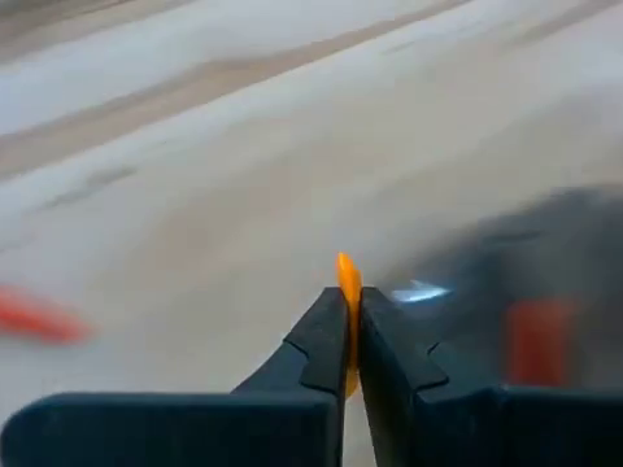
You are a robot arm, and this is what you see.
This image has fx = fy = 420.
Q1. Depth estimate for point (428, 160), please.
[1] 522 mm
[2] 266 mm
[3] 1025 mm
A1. 2

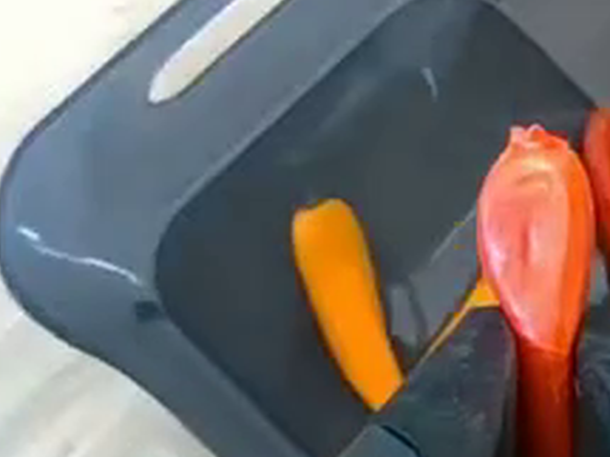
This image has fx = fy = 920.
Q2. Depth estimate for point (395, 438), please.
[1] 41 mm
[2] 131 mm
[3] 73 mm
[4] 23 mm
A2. 3

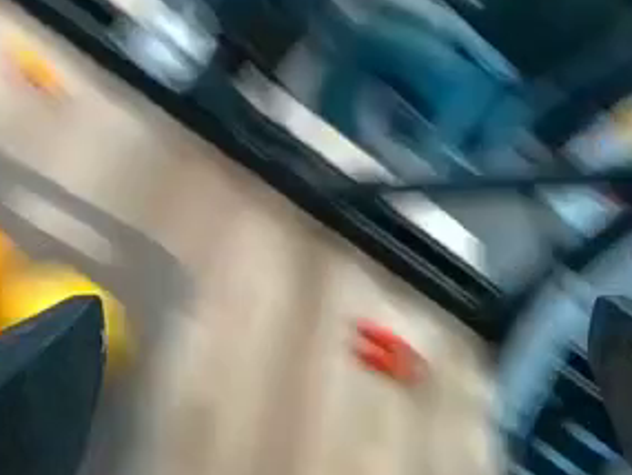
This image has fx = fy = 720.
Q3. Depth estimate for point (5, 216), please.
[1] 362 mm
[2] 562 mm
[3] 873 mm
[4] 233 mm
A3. 1

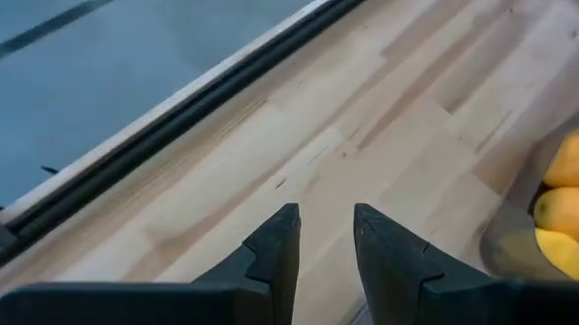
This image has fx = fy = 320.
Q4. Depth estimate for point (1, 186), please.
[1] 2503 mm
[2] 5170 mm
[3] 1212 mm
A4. 3

